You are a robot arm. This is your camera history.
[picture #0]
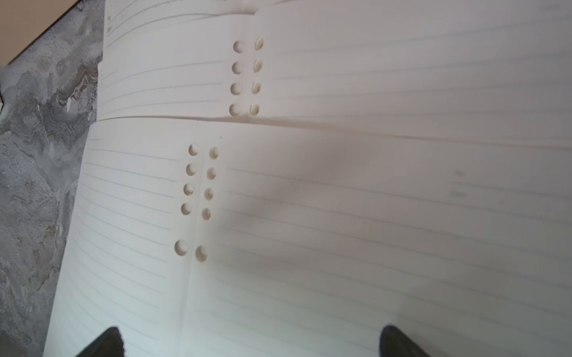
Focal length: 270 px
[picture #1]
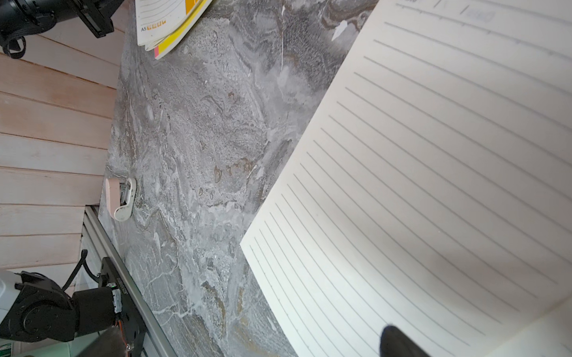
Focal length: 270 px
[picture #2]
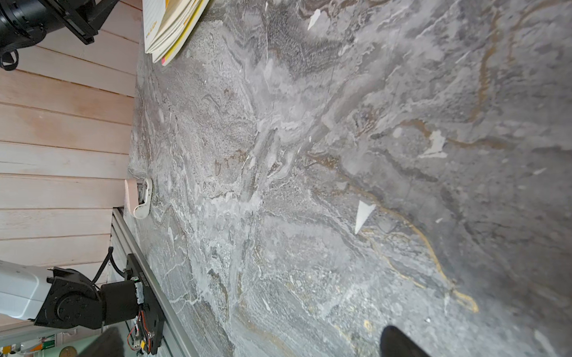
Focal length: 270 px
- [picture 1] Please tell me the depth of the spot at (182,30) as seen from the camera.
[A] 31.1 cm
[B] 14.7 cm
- [A] 31.1 cm
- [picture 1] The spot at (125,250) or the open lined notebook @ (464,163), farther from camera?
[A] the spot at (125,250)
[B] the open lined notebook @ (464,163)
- [A] the spot at (125,250)
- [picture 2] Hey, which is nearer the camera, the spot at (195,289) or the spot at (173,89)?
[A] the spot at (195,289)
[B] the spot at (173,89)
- [A] the spot at (195,289)
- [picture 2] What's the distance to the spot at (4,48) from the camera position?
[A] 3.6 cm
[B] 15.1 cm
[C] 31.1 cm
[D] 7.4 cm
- [C] 31.1 cm
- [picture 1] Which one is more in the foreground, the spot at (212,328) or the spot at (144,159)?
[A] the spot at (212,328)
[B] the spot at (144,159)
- [A] the spot at (212,328)
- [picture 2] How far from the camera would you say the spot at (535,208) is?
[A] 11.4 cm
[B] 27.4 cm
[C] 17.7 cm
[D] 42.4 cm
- [A] 11.4 cm
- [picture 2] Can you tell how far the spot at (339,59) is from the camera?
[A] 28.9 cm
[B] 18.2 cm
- [B] 18.2 cm
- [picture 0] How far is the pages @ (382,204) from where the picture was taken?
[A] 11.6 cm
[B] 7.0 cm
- [A] 11.6 cm
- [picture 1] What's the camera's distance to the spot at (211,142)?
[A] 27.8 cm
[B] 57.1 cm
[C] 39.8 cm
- [A] 27.8 cm
